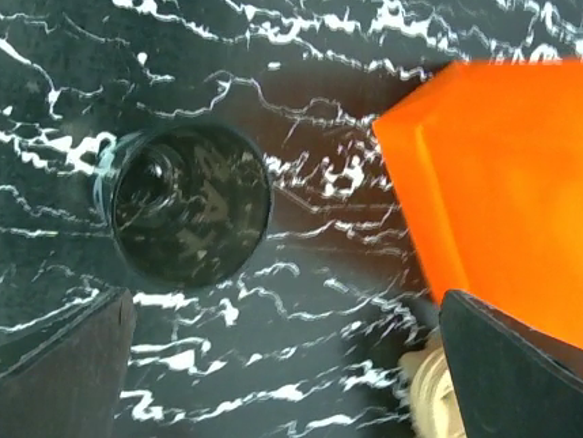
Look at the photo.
farther one between point x=480, y=7 and point x=493, y=176: point x=480, y=7
camera proximity point x=320, y=119 vs point x=200, y=256: point x=200, y=256
spatial distance point x=480, y=7 to point x=493, y=176 (millimeters): 208
distance to point x=400, y=74 minus distance to point x=546, y=291 (millimeters): 61
distance from camera to point x=464, y=214 (millimeters): 413
